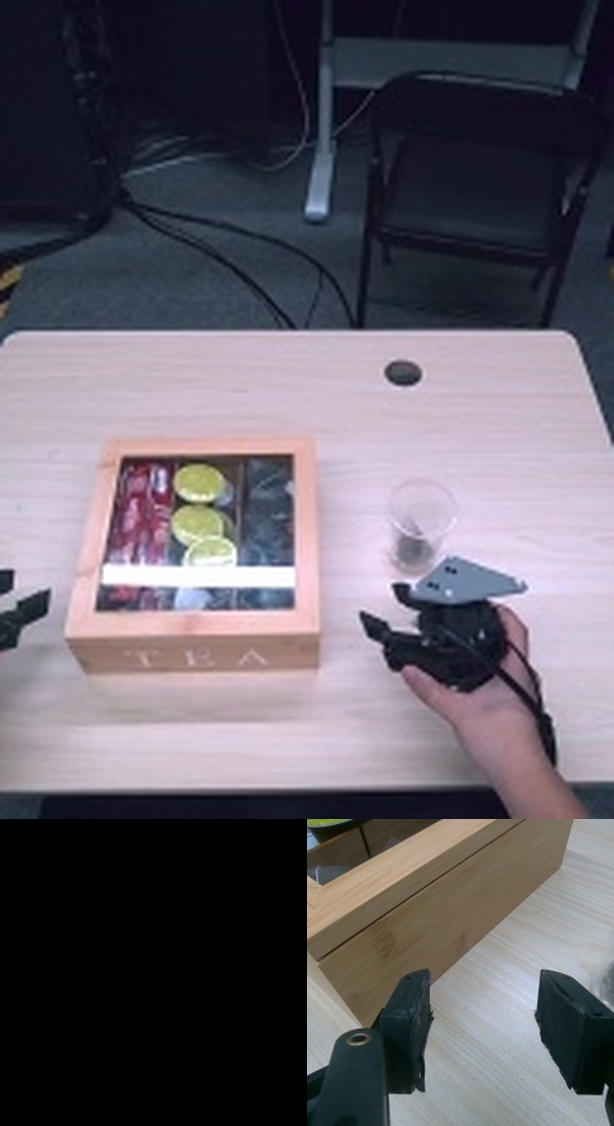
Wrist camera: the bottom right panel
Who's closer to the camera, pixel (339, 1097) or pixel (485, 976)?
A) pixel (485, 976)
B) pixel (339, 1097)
B) pixel (339, 1097)
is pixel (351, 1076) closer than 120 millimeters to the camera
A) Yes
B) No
A) Yes
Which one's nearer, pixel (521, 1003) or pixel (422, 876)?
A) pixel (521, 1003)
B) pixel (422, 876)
B) pixel (422, 876)
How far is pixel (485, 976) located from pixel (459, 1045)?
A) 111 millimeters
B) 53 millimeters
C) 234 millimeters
B) 53 millimeters
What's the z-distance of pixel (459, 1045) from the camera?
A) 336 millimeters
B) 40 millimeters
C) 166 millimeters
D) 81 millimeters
C) 166 millimeters
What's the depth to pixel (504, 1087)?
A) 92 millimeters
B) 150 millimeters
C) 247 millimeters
B) 150 millimeters
